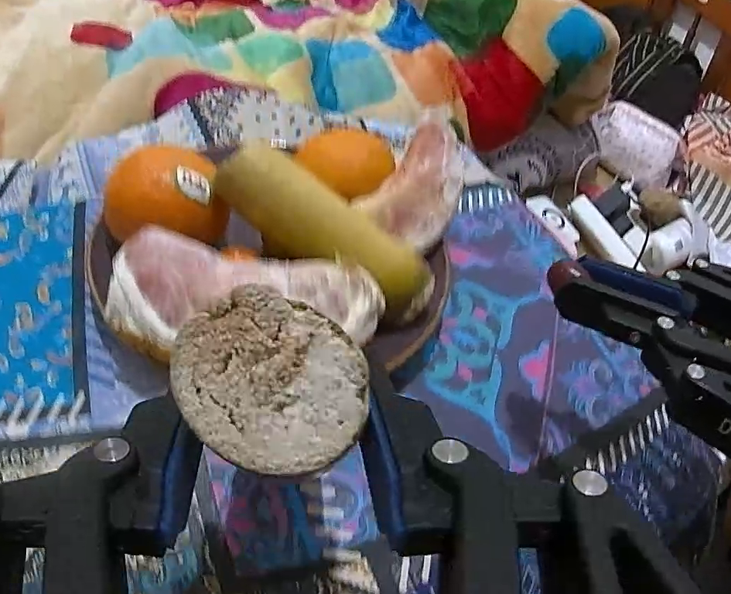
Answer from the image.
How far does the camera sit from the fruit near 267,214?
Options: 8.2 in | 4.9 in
8.2 in
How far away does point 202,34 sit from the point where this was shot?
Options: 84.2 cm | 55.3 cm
55.3 cm
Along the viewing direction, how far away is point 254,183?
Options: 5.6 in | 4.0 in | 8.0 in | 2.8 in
8.0 in
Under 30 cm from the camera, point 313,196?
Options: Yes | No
Yes
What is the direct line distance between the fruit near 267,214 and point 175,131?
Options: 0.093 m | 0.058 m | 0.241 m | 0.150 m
0.241 m
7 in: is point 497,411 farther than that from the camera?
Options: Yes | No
Yes
